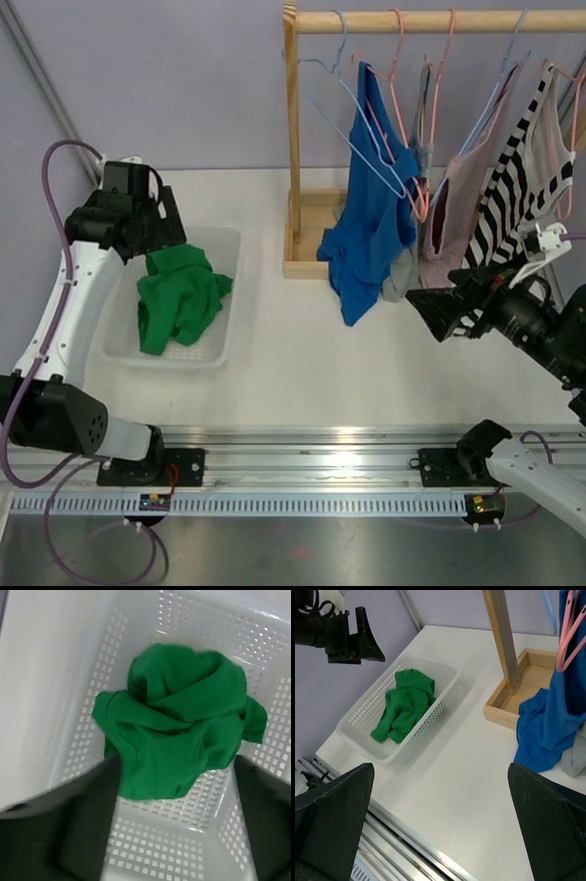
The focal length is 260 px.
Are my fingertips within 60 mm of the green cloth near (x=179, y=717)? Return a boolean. False
